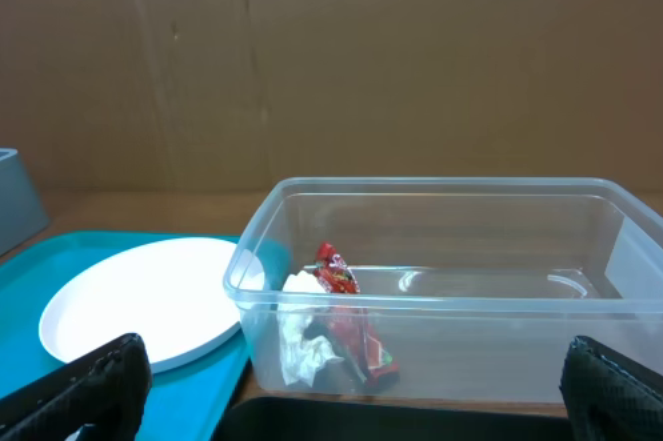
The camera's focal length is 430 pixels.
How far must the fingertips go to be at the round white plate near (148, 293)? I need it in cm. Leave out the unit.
37.6
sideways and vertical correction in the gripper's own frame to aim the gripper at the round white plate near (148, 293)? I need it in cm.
19.7 to the left, 18.1 down
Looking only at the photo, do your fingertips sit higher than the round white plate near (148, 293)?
no
